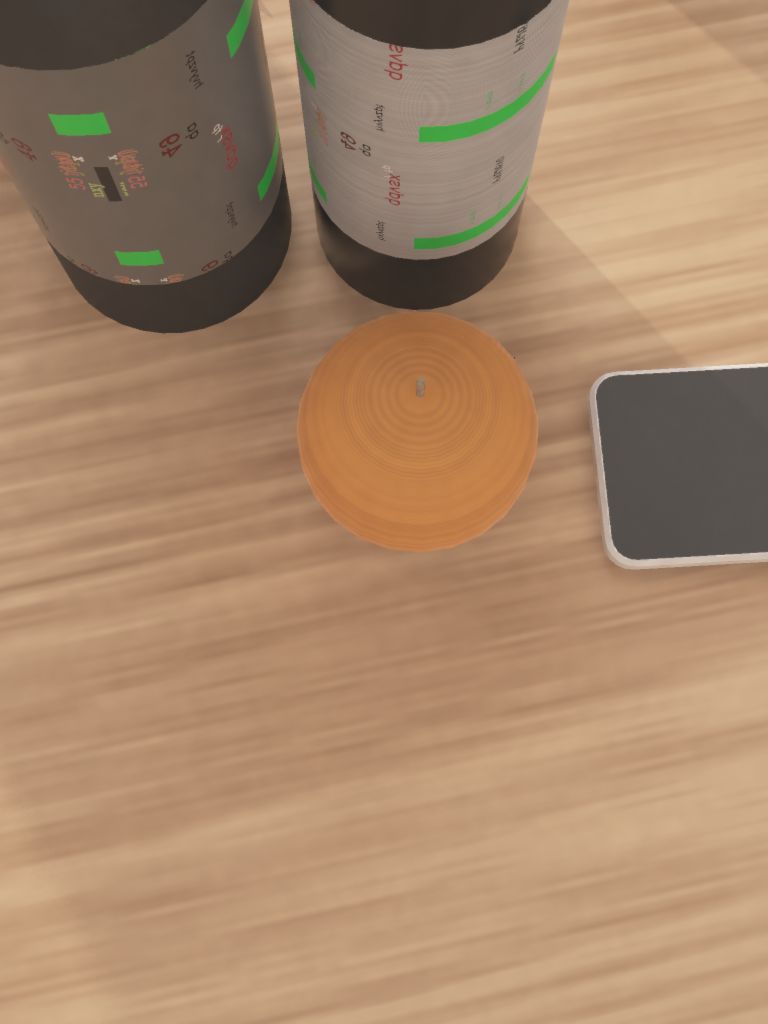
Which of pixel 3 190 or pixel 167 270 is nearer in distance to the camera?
pixel 167 270

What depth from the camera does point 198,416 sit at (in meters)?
0.418

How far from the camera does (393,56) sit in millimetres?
287

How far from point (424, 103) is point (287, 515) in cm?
15.6

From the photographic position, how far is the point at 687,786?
384mm

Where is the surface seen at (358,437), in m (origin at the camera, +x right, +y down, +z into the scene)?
(-0.008, -0.022, 0.345)

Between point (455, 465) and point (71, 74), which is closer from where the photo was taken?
point (71, 74)

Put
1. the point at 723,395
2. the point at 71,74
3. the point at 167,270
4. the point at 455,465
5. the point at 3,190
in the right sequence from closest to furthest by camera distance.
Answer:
1. the point at 71,74
2. the point at 455,465
3. the point at 167,270
4. the point at 723,395
5. the point at 3,190

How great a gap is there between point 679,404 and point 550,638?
3.72 inches

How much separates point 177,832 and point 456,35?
25.6 centimetres

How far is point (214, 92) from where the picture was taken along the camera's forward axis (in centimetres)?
31.1

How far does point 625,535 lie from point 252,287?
0.159 metres

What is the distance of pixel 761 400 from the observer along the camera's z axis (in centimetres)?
41.0

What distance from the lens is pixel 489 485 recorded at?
13.81 inches

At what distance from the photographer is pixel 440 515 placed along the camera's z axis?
35.1cm

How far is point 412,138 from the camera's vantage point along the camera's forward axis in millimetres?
320

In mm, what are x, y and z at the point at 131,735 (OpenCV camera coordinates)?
(-84, 75, 389)

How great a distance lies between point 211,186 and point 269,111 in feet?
0.110

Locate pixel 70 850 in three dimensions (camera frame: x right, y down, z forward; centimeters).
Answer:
(-10.2, 11.0, 38.0)

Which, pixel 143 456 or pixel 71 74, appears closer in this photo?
pixel 71 74

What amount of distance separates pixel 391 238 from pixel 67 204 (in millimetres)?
102

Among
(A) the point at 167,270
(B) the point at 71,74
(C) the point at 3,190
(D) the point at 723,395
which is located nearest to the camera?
(B) the point at 71,74

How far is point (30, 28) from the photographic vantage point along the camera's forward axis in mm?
261
